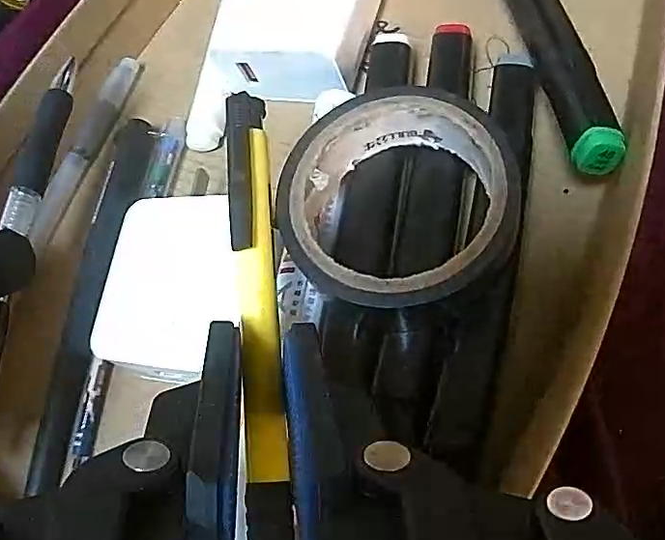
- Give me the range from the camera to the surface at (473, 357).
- 5.4 in
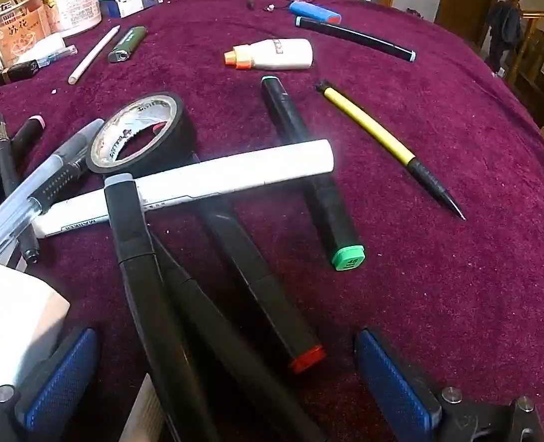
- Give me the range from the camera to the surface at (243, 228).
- 4.9 in
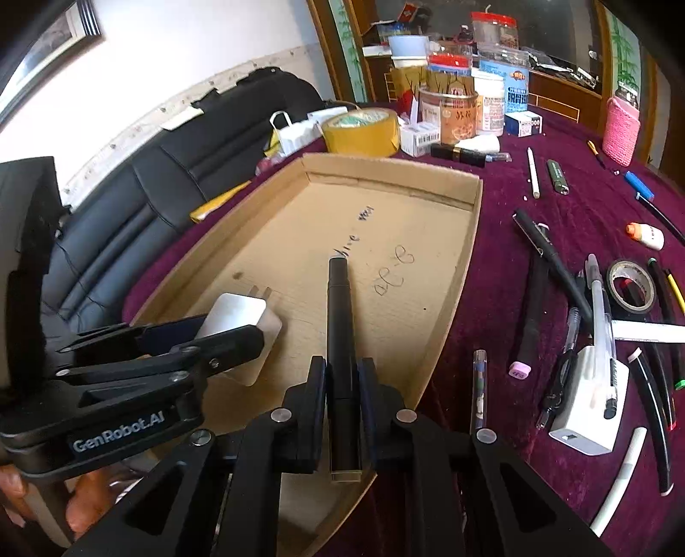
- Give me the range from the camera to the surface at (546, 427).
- 4.1 in
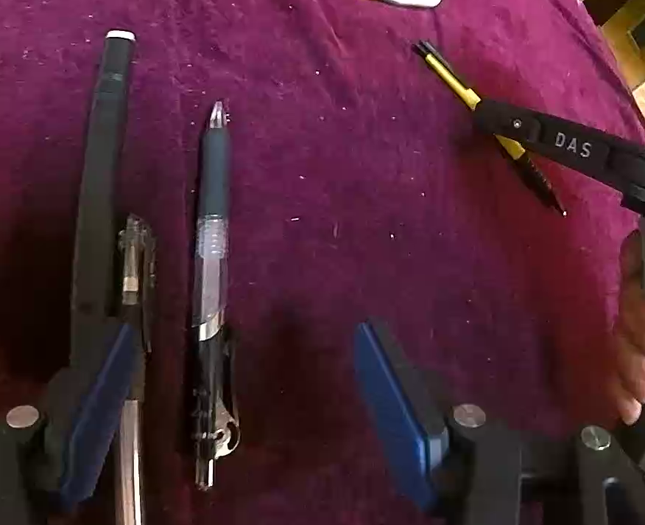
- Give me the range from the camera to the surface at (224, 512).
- 5.3 in
